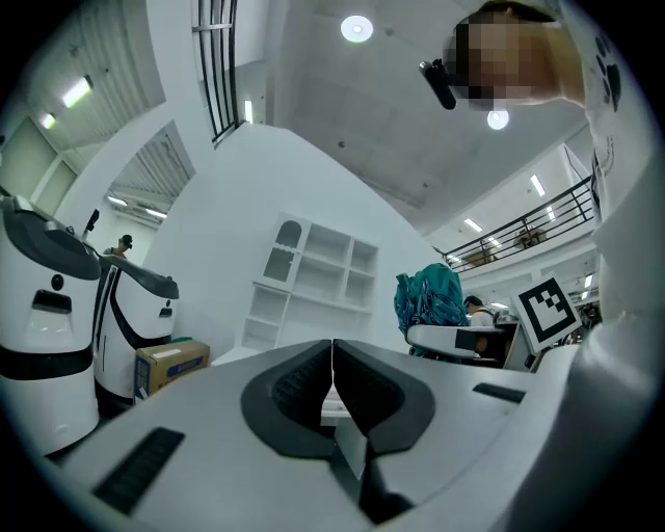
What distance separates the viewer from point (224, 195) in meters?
1.593

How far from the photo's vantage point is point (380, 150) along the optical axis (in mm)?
4242

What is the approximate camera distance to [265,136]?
2093mm

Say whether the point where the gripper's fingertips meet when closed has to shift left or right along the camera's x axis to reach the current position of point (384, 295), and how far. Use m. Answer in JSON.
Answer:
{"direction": "right", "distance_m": 0.562}

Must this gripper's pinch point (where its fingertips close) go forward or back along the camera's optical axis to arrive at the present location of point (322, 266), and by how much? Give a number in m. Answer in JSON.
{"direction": "forward", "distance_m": 1.408}

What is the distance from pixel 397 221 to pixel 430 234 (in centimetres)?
443.4

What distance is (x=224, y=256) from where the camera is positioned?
139.7 centimetres

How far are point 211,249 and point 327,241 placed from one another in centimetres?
124.2

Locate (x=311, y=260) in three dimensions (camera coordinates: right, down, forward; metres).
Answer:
(-0.212, -0.038, 1.416)

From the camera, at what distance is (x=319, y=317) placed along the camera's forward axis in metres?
1.474

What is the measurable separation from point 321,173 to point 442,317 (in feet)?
7.821

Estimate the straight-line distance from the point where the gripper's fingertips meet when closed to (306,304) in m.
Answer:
1.437

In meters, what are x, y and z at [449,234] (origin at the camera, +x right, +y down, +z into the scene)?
(4.747, -1.250, 5.577)

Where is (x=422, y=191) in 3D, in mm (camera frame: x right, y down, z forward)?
(3369, -2796, 5237)

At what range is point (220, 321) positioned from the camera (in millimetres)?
1205

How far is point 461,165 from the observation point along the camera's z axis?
12.632 ft

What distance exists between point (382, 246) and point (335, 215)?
0.711 metres

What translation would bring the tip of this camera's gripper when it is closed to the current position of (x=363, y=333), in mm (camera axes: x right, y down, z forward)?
(265, 601, 1298)

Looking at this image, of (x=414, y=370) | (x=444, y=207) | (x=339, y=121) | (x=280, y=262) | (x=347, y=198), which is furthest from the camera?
(x=444, y=207)

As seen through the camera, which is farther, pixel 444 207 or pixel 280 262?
pixel 444 207

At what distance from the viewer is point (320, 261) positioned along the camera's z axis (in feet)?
4.603

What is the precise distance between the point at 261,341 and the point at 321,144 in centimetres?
550.7

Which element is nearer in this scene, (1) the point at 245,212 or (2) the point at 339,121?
(1) the point at 245,212

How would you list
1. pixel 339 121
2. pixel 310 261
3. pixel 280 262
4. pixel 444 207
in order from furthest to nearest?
pixel 444 207, pixel 339 121, pixel 310 261, pixel 280 262

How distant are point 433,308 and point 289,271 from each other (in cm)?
119.3

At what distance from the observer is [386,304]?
65.82 inches

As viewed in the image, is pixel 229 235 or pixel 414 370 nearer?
pixel 414 370
